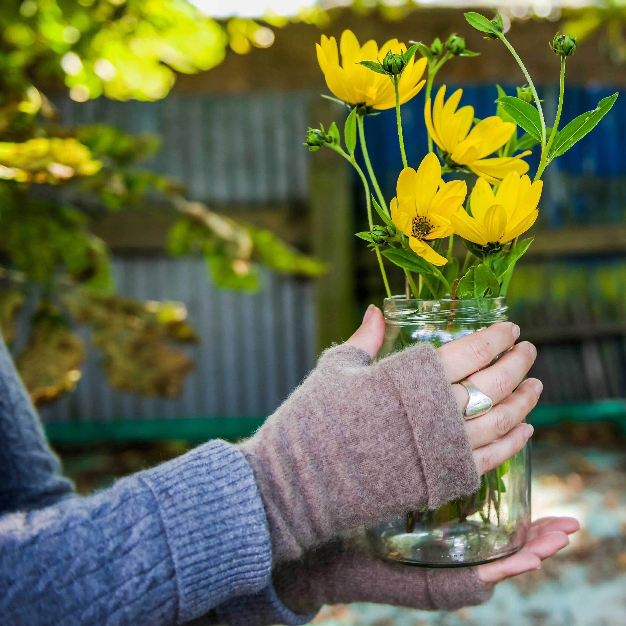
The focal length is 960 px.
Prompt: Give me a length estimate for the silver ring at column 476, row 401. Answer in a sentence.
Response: It's 2.0 cm long.

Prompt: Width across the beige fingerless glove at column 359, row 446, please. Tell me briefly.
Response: Just about 9.0 cm.

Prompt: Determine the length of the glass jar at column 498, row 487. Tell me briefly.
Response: 15.2 cm, roughly.

